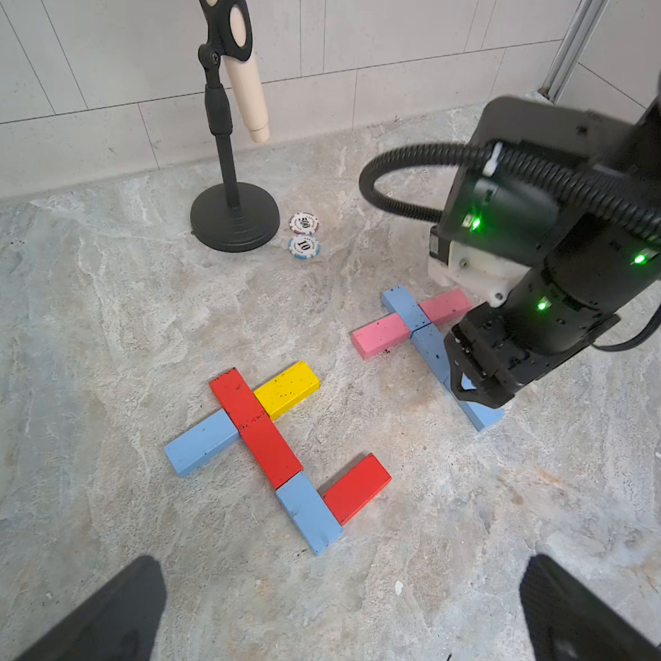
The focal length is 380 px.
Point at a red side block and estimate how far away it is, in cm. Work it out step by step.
Pixel: (358, 487)
Edge pixels: (330, 510), (380, 464)
Size in pixels = √((380 - 330)² + (510 - 464)²) = 68 px
Physical size ≈ 5.8 cm
Distance = focal length × physical size / size in pixels = 380 × 5.8 / 68 = 32.4 cm
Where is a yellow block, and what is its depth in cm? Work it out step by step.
Pixel: (288, 389)
Edge pixels: (263, 406), (313, 372)
Size in pixels = √((313 - 263)² + (406 - 372)²) = 60 px
Physical size ≈ 5.8 cm
Distance = focal length × physical size / size in pixels = 380 × 5.8 / 60 = 36.7 cm
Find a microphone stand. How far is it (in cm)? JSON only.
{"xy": [234, 226], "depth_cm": 47.8}
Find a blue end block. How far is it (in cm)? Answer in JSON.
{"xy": [307, 510], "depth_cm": 31.9}
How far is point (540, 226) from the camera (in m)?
0.206
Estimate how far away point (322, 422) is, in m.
0.374
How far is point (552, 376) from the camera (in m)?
0.430
